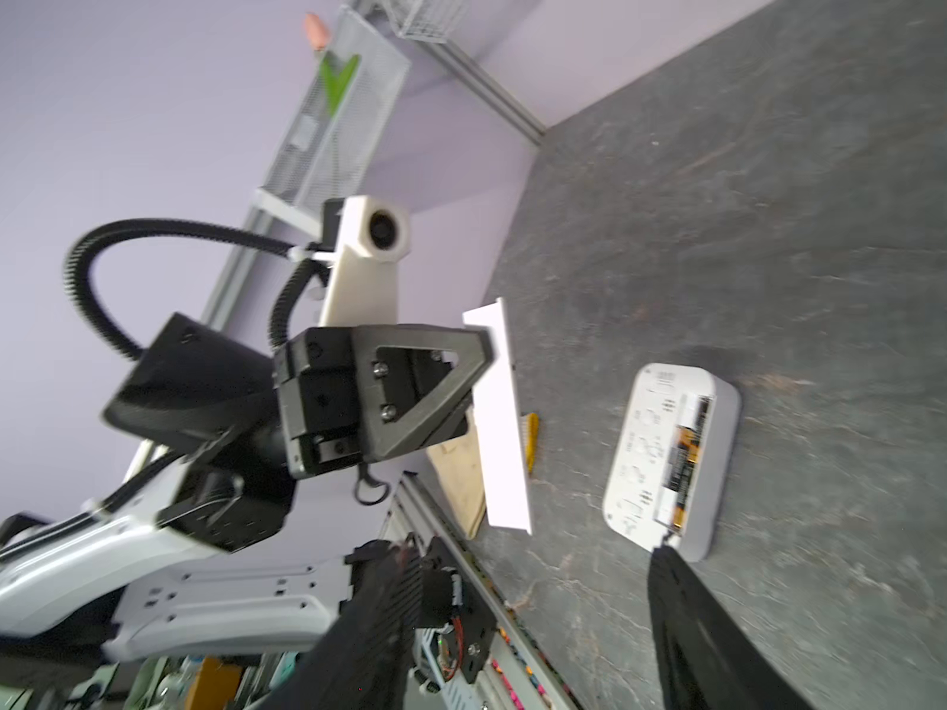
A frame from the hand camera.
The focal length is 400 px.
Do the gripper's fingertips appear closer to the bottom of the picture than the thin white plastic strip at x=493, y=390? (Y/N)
Y.
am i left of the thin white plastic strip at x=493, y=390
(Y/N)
N.
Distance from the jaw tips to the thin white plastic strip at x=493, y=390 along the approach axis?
Something like 0.083 meters.
